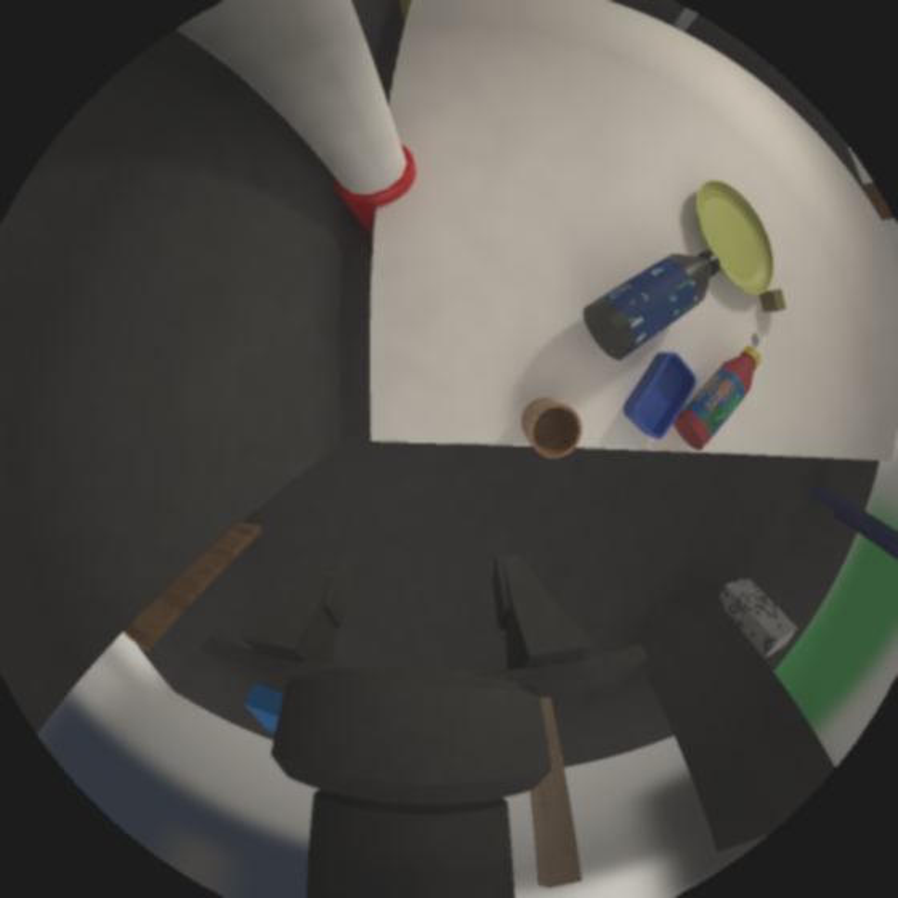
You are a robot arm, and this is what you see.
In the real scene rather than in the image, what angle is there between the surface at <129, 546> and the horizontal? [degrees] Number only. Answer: 90
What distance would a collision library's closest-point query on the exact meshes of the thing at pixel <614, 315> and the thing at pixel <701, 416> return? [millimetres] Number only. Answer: 86
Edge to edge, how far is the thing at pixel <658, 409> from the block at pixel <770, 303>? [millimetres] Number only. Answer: 210
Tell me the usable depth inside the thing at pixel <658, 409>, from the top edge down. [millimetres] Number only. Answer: 21
